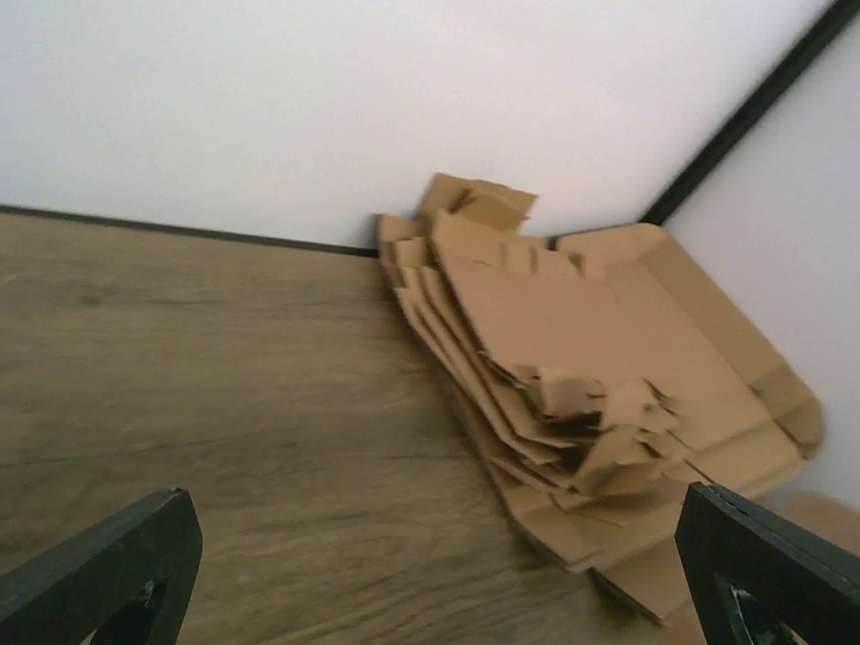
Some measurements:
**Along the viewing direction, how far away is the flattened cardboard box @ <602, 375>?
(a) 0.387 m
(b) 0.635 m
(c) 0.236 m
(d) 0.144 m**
b

